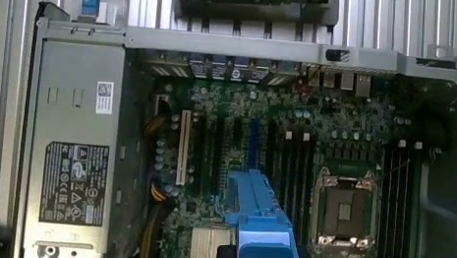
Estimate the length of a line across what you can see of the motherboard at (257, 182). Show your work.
Physical span ≈ 31.6 cm
Endpoints: (151, 183), (417, 182)
Apparent span = √((417 - 151)² + (183 - 182)²) = 266 px
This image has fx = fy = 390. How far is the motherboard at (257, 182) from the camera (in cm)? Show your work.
Distance = focal length · physical span / apparent span = 390 · 31.6 / 266 = 46.3 cm
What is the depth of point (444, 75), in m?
0.338
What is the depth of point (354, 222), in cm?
46.1
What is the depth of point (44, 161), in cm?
30.5
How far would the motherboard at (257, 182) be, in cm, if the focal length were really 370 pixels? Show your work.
Distance = focal length · physical span / apparent span = 370 · 31.6 / 266 = 44.0 cm
